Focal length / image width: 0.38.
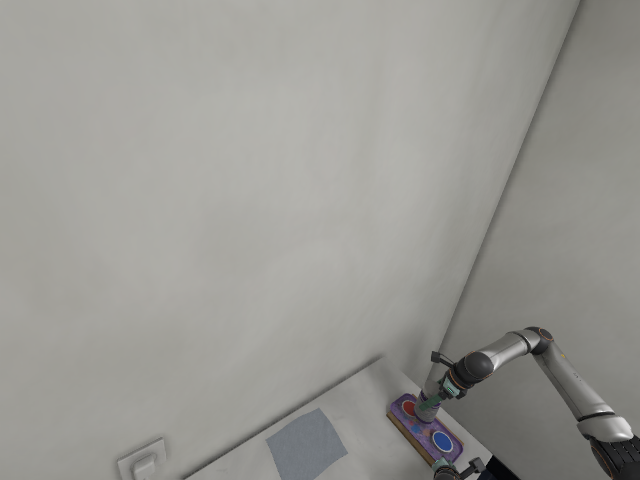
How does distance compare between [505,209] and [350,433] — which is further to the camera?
[505,209]

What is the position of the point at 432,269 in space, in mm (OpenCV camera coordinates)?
(484, 127, 1129)

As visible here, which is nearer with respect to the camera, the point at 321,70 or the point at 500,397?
the point at 321,70

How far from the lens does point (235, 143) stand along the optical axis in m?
0.444

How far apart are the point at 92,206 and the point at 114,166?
0.209 feet

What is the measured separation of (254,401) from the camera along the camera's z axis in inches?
29.39

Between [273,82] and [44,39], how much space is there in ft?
0.904

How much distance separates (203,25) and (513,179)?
1374mm

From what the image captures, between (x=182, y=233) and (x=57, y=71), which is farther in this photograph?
(x=182, y=233)

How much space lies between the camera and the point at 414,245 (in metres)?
0.952

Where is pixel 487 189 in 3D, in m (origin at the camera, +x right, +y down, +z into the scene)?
(0.734, -0.221, 1.150)

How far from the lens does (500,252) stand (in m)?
1.313

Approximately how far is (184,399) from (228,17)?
0.732 meters

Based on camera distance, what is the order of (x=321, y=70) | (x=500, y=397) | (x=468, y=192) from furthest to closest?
(x=500, y=397), (x=468, y=192), (x=321, y=70)

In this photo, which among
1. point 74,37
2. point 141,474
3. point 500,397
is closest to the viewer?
point 74,37

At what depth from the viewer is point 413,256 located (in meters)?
0.980

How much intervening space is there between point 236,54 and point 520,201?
1.343 m

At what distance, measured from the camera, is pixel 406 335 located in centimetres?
124.4

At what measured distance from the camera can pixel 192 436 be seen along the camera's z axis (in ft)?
2.141

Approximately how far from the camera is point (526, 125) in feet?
3.722

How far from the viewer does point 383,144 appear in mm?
657

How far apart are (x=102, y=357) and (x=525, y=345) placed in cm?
103.8

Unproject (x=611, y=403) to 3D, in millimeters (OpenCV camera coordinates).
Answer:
(1189, 667, 1071)
